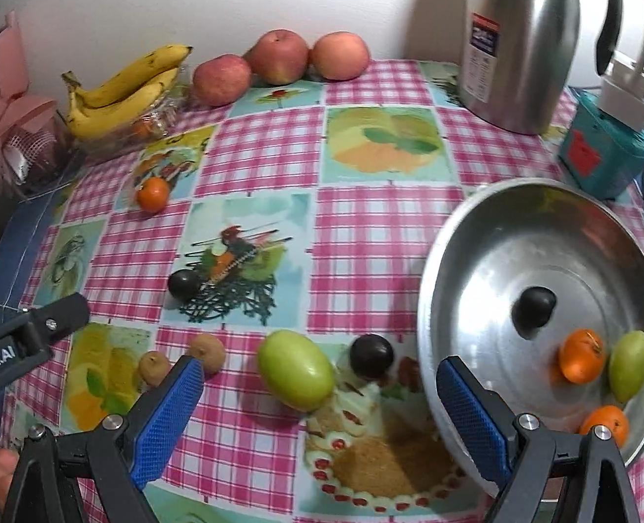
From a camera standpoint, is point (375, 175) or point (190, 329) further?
point (375, 175)

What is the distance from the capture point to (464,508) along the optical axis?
12.4 cm

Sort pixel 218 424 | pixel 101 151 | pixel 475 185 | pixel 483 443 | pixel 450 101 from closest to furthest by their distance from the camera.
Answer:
pixel 483 443 → pixel 218 424 → pixel 475 185 → pixel 450 101 → pixel 101 151

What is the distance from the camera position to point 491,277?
0.192 metres

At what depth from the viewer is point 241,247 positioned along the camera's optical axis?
9.31 inches

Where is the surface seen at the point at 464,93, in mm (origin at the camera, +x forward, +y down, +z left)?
(276, -193, -162)

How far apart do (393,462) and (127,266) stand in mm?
279

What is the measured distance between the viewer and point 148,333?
0.214 metres

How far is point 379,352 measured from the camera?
6.46 inches

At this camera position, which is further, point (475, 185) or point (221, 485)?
point (475, 185)

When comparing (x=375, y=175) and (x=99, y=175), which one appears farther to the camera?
(x=99, y=175)

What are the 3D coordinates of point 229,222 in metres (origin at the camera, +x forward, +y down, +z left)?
(0.250, -0.034, 0.080)

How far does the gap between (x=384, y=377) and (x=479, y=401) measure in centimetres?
10.4

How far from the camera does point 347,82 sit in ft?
1.094

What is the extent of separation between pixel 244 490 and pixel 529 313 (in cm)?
22.0

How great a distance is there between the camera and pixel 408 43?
1.083 feet

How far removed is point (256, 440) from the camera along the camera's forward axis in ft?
0.545

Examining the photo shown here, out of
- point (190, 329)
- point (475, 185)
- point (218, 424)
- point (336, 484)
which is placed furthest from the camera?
point (475, 185)

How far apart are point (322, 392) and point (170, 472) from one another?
13.7 cm

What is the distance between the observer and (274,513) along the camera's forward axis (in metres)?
0.140

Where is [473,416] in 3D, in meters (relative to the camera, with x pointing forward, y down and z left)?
(0.075, 0.047, -0.047)

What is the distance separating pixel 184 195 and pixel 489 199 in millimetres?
271
